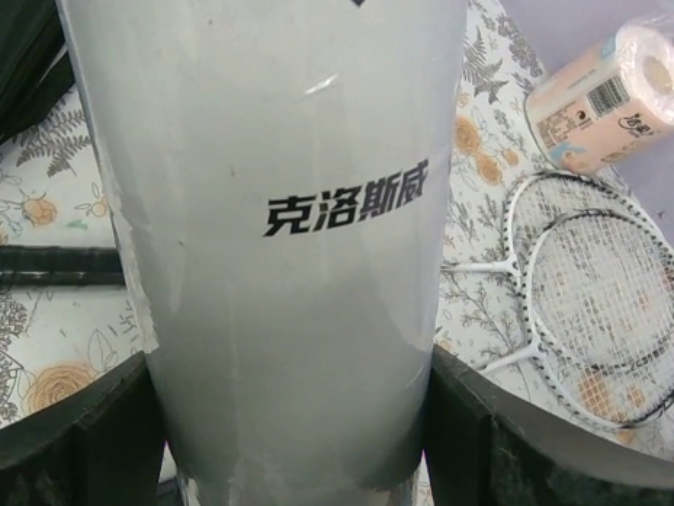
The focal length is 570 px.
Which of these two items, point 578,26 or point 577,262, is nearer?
point 577,262

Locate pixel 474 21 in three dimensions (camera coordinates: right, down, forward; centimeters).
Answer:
(14.4, -24.4, 62.4)

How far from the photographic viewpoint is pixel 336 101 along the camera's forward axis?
7.7 centimetres

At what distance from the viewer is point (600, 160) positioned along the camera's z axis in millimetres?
582

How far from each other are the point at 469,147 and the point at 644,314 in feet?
0.803

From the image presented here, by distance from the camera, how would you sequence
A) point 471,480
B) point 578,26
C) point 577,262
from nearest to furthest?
1. point 471,480
2. point 577,262
3. point 578,26

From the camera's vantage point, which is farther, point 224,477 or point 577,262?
point 577,262

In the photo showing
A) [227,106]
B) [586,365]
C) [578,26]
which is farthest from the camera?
[578,26]

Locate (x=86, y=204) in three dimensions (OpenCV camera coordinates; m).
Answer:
(-0.160, -0.031, 0.355)

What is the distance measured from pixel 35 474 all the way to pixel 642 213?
68.8cm

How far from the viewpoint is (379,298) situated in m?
0.095

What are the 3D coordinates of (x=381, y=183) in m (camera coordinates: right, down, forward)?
(0.006, -0.010, 0.085)

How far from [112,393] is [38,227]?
27.4cm

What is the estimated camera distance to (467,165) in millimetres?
537

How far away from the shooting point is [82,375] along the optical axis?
0.317 metres

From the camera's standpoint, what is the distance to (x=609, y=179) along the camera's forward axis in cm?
63.8

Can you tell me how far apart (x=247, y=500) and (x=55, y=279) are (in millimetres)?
247

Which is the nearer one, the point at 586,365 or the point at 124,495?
the point at 124,495

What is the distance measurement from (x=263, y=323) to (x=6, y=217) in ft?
0.997

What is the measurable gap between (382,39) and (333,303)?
1.54 inches

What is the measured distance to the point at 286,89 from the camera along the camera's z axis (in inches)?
2.95

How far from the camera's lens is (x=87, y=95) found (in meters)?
0.087

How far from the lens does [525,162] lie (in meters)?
0.580
